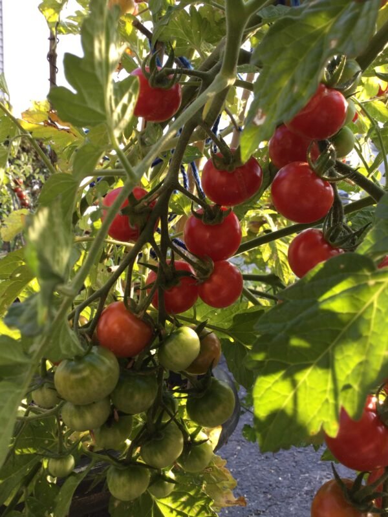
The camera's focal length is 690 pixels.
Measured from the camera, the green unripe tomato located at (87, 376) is 32.2 cm away.
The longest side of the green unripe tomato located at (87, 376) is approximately 3.1 cm.
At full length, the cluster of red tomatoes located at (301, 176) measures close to 9.9 cm.
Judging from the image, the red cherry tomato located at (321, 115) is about 2.8 cm long.
